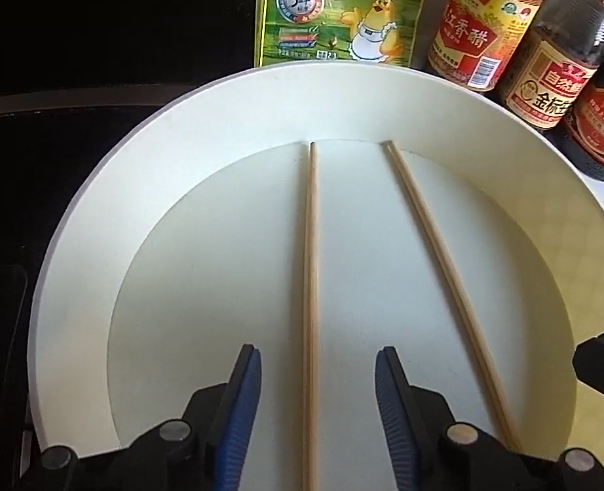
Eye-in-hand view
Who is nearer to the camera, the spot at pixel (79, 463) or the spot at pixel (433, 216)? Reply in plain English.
The spot at pixel (79, 463) is closest.
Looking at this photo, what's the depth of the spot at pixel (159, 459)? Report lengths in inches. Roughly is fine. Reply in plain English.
Its depth is about 3 inches.
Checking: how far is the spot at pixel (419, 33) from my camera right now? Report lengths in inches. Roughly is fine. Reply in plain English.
About 12 inches from the camera.
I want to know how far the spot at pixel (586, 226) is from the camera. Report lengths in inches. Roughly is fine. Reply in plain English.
Somewhere near 8 inches.
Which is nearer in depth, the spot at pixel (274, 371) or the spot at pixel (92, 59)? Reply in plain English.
the spot at pixel (274, 371)
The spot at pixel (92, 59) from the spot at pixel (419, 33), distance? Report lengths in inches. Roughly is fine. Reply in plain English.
Around 11 inches.
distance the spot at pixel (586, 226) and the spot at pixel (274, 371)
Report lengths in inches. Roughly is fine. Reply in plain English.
Roughly 8 inches.
